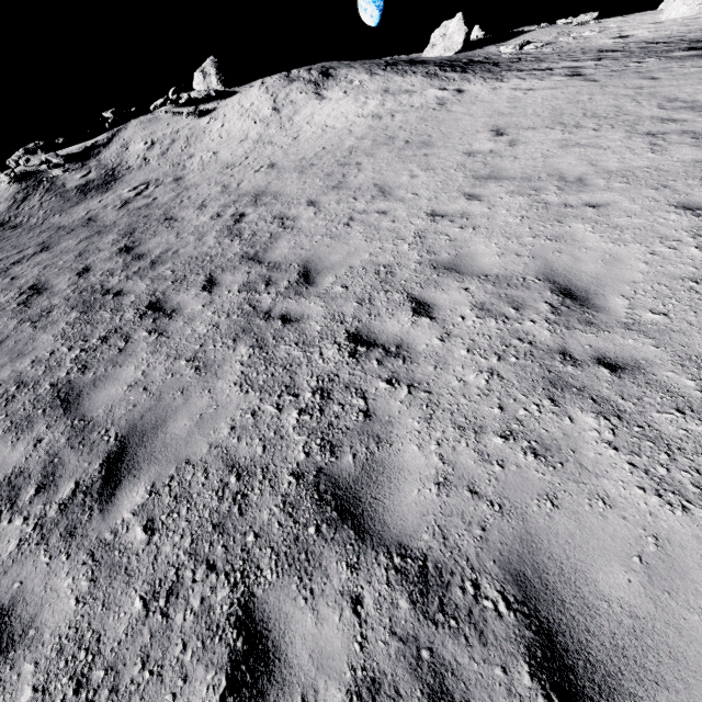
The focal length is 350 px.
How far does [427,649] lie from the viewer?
2225 mm

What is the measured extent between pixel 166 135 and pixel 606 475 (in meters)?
24.9

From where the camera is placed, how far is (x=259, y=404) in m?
4.09

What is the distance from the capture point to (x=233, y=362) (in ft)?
15.6

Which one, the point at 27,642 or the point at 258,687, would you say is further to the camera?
the point at 27,642

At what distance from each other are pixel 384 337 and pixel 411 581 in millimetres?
2818

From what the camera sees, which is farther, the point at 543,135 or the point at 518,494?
the point at 543,135

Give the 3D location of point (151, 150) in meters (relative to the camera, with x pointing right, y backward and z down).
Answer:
(-10.54, -18.58, -10.60)

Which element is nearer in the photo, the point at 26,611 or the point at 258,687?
the point at 258,687

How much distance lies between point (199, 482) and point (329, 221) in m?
6.58

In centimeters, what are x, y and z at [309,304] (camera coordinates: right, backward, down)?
(-66, -559, -74)

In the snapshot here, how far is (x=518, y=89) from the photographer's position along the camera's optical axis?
14672mm

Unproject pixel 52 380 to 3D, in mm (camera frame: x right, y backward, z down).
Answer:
(-4324, -5078, 421)

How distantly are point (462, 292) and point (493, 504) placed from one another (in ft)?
10.3

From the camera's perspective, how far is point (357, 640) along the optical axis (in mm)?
2314

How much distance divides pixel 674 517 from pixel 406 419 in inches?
83.5

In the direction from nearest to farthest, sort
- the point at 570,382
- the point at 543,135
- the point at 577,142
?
the point at 570,382 → the point at 577,142 → the point at 543,135

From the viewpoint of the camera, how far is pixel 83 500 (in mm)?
3418

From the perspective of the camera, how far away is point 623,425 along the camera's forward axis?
3146mm

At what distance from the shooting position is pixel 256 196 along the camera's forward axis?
35.7 ft

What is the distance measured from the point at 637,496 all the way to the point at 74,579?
4511 millimetres

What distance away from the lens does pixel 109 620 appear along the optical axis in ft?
8.51

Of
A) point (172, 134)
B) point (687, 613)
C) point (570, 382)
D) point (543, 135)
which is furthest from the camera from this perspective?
point (172, 134)
